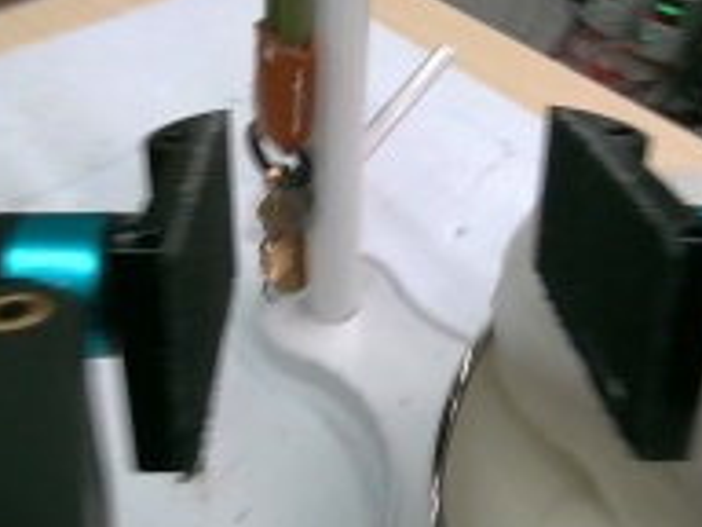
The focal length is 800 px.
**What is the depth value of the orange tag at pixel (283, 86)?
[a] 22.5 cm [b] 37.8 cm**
a

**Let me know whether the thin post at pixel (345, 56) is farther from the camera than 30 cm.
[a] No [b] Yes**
a

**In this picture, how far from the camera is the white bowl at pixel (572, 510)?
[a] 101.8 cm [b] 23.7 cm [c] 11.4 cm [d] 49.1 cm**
b

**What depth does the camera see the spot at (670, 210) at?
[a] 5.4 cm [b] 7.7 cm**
b

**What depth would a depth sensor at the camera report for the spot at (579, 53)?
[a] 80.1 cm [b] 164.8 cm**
b

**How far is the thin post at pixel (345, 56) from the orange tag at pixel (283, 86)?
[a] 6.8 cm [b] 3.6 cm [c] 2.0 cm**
c

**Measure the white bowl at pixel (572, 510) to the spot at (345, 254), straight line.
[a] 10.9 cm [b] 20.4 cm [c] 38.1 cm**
a

